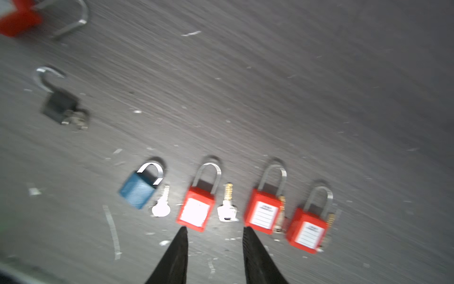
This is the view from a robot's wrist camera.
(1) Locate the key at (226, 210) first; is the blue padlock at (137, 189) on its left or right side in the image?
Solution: Left.
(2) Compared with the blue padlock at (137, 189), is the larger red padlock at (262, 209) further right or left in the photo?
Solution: Right.
